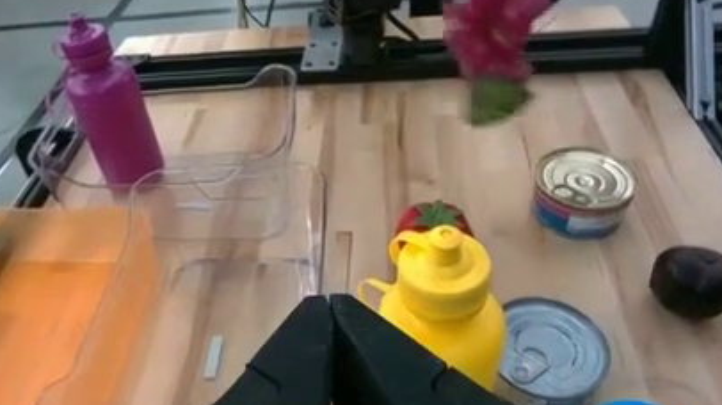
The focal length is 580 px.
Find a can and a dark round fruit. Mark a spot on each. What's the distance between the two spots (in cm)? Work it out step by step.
Can: at (585, 183), depth ≈ 51.5 cm
Dark round fruit: at (696, 279), depth ≈ 42.1 cm
Offset in the image plane ≈ 8.2 cm
Depth offset = 51.5 - 42.1 = 9.4 cm
Distance = √(offset in the image plane² + depth offset²) = √(8.2² + 9.4²) = 12.5 cm
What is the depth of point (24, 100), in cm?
270.8
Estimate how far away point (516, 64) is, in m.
0.43
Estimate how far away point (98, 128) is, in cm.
60.0
